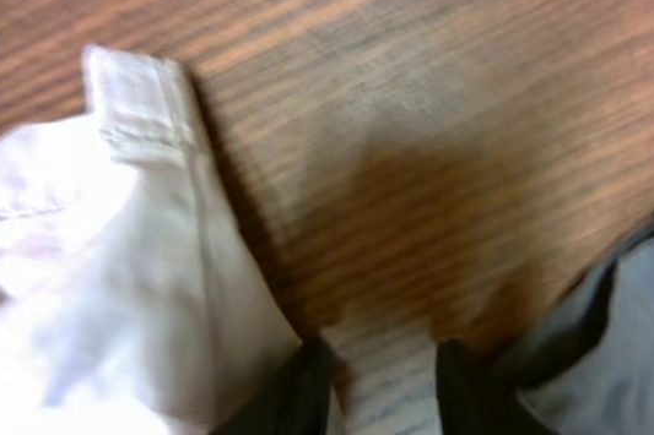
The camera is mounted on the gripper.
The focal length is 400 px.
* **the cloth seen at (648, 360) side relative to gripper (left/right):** right
